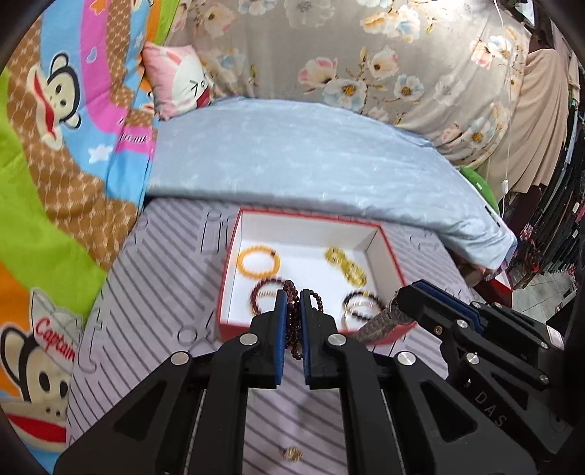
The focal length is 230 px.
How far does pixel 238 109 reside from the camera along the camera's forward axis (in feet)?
2.731

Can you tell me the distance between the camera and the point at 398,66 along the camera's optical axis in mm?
778

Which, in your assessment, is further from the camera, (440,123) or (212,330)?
(440,123)

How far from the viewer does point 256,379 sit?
67 millimetres

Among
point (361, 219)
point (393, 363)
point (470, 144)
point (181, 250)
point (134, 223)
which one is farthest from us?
point (470, 144)

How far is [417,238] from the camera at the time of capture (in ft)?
1.495

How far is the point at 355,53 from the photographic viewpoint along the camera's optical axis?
759mm

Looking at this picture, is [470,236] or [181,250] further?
[470,236]

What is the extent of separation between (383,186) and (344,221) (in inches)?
10.14

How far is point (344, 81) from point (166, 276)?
3.652ft

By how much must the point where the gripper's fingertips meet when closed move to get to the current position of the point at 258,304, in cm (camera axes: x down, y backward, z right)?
(5.4, -15.6, -4.5)

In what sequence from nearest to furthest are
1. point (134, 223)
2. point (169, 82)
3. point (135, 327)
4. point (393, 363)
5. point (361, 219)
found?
1. point (393, 363)
2. point (135, 327)
3. point (134, 223)
4. point (361, 219)
5. point (169, 82)

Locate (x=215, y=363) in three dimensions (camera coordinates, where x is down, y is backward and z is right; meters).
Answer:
(0.043, -0.065, -0.026)

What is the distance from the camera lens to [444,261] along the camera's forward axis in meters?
0.418

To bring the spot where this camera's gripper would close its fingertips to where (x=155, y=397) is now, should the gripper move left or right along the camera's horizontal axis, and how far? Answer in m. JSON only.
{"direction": "left", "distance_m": 0.044}

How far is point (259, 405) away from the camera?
195mm

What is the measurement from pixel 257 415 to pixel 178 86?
0.988m

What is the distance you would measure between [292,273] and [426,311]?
243mm

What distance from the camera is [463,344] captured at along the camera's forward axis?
72 millimetres

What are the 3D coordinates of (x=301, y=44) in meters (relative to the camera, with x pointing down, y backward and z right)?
(-0.880, -0.742, 0.040)

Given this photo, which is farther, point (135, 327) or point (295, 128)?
point (295, 128)

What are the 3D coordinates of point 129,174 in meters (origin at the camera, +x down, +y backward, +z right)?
(-0.132, -0.366, -0.341)

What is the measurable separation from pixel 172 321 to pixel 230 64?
1.100m

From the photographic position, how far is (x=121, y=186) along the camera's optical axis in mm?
349

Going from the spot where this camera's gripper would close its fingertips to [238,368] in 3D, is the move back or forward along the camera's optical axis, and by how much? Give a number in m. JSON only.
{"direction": "back", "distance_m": 0.067}

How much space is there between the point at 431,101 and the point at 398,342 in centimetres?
121.6

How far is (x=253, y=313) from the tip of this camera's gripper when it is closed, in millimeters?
167
